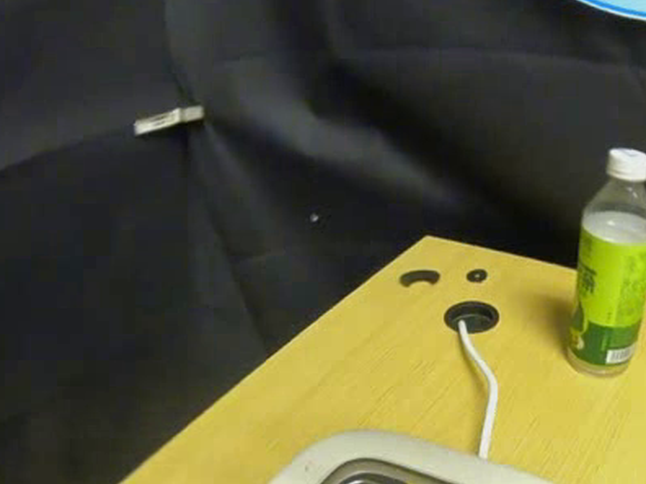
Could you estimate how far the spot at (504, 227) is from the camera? Maybe 66.2 centimeters.
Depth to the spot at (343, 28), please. 67.4 centimeters from the camera.
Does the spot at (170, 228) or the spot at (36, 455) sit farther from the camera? The spot at (170, 228), I'd say.
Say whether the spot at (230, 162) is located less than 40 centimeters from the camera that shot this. No.
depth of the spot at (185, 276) Its depth is about 79.9 centimeters.
